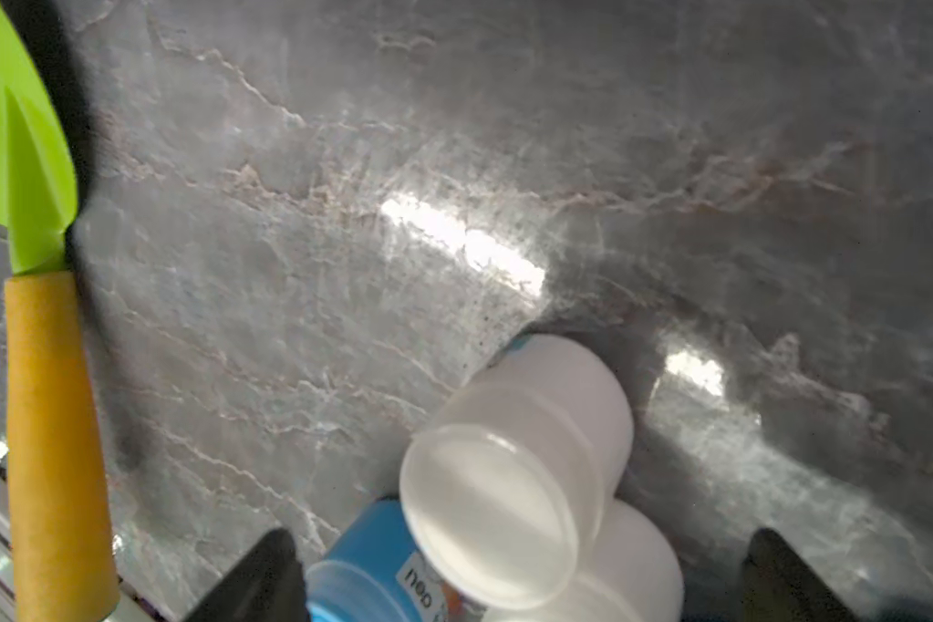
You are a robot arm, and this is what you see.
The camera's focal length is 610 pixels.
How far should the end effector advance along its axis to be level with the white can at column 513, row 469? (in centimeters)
0.8 centimeters
